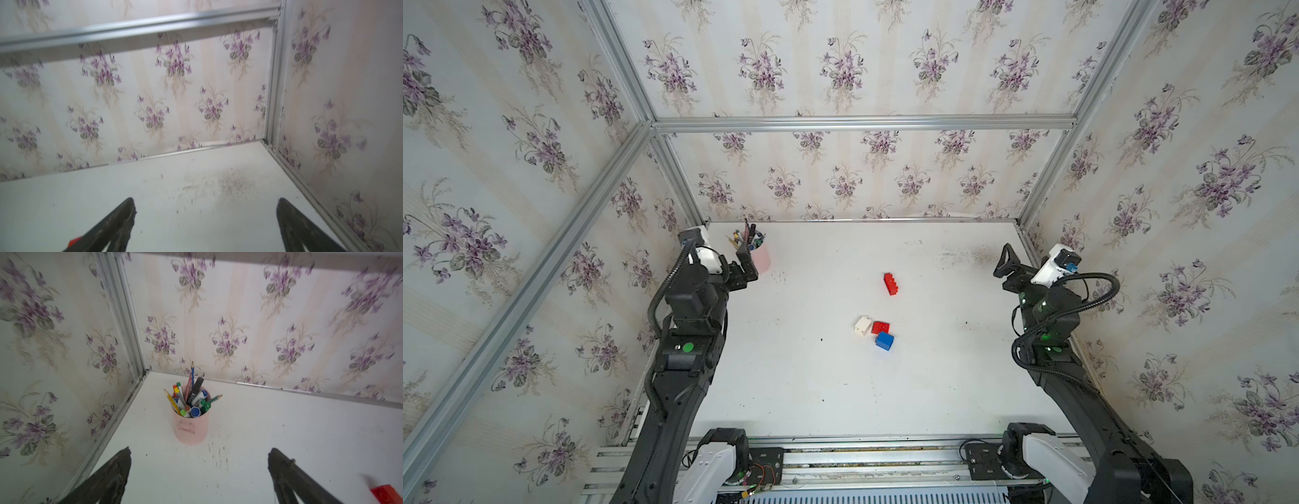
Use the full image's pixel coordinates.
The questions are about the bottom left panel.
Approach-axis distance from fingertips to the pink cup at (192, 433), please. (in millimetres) Roughly 170 mm
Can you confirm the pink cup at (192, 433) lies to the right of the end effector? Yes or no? No
